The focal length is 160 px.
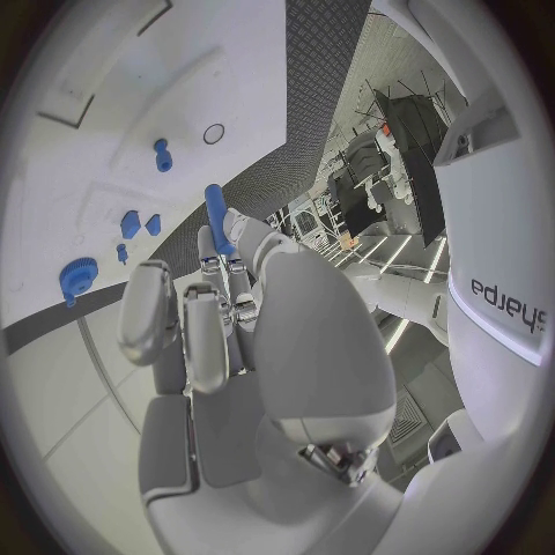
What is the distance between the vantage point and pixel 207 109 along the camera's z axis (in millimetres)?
92

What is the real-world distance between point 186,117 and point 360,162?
66.42 inches

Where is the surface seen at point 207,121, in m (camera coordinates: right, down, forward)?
(-0.056, -0.107, 0.103)

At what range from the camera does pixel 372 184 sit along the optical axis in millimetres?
1715

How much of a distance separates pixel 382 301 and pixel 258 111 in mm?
426

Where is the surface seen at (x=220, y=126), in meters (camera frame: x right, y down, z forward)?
(-0.049, -0.113, 0.116)

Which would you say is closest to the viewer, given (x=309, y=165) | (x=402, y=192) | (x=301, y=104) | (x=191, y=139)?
(x=191, y=139)

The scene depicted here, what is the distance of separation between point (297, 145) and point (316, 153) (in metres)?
0.093

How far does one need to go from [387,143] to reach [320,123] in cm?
228.7

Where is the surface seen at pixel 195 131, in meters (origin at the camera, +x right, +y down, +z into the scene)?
(-0.067, -0.101, 0.103)

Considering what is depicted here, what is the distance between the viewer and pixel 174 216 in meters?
0.191

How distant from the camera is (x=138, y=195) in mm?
114

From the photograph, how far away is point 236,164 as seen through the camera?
18.8 cm

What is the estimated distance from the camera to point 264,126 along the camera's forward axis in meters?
0.152

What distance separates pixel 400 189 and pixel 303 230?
172.5cm

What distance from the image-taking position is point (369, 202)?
1915mm

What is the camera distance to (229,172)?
194 mm

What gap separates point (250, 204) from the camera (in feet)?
1.130

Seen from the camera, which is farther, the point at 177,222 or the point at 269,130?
the point at 177,222

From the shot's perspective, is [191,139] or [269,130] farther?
[269,130]

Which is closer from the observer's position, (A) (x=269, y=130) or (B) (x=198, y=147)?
(B) (x=198, y=147)

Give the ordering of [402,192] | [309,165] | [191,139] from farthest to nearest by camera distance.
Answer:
[402,192], [309,165], [191,139]

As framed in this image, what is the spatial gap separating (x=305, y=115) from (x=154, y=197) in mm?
209
